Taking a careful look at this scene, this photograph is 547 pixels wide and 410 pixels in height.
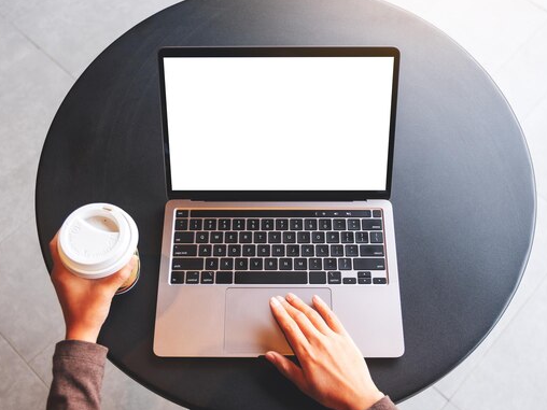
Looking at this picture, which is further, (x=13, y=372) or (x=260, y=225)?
(x=13, y=372)

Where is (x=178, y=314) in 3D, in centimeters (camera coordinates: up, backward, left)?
(-18, -96, 16)

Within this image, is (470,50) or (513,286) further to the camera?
(470,50)

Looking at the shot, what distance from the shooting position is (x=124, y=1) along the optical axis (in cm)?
213

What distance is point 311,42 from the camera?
1195 millimetres

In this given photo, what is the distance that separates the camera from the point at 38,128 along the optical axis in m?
1.92

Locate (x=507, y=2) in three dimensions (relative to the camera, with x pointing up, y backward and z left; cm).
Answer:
(75, -214, -86)

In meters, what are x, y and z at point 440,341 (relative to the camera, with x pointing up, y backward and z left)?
(-0.23, -0.97, -0.28)

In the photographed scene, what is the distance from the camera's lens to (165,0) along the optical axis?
2131mm

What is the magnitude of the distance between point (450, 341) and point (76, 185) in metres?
0.73

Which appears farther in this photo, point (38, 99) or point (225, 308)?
point (38, 99)

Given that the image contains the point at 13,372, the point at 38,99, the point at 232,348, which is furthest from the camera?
the point at 38,99

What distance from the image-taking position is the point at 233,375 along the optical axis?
0.94 m

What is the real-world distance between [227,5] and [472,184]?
0.63 m

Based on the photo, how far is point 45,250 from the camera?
104cm

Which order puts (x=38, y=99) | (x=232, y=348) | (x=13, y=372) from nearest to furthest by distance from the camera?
(x=232, y=348)
(x=13, y=372)
(x=38, y=99)

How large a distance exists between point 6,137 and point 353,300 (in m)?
1.42

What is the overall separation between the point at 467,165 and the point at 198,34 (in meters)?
0.60

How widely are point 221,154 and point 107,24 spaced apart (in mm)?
1323

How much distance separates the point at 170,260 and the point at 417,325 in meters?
0.43

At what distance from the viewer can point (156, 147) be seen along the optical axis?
1.12 metres

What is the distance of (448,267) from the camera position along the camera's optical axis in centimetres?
103

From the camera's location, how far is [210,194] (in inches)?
40.2
